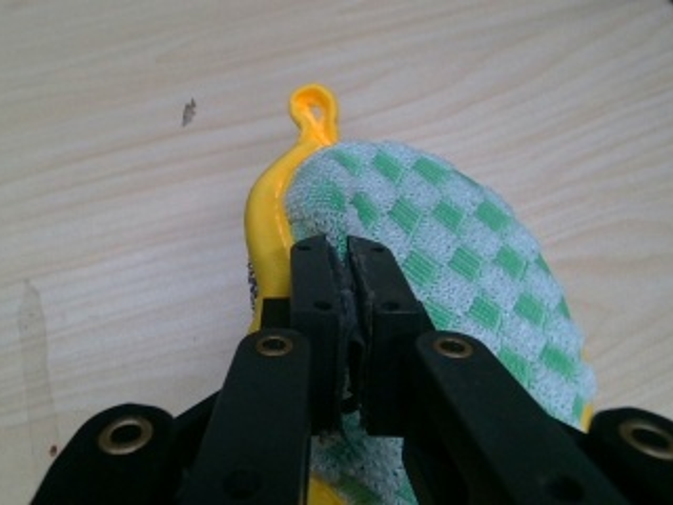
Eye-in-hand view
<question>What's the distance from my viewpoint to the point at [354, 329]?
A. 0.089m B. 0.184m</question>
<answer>A</answer>
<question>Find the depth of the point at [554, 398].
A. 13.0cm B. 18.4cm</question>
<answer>A</answer>
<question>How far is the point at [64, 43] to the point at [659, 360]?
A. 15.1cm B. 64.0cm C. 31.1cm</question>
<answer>C</answer>
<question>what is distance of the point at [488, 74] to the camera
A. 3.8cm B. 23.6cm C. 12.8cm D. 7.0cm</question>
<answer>B</answer>
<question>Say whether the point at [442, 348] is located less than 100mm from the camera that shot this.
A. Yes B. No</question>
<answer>A</answer>
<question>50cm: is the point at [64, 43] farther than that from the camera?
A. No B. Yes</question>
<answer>A</answer>
